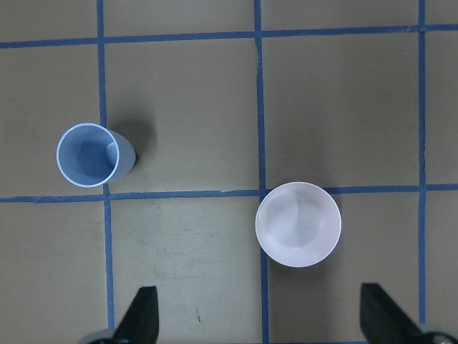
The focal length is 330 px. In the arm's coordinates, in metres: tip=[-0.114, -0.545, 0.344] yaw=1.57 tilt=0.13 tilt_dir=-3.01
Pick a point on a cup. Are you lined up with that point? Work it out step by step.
Cup: pixel (94, 157)
Where the gripper would land: (245, 214)
Error right in the image ≈ -0.221 m
Error up in the image ≈ 0.091 m
Image right, in the arm's axes = (cos(yaw), sin(yaw)) = (cos(1.57), sin(1.57)) = (0.001, 1.000)
Image up, in the arm's axes = (-sin(yaw), cos(yaw)) = (-1.000, 0.001)
Move = error right × image right + error up × image up = -0.221 × (0.001, 1.000) + 0.091 × (-1.000, 0.001) = (-0.091, -0.221) m
Target = tip + move = (-0.114, -0.545) + (-0.091, -0.221) = (-0.205, -0.766) m
Distance to move = √((-0.091)² + (-0.221)²) = 0.239 m
Lined up (within 0.02 m)? 0.239 ≥ 0.02, so no
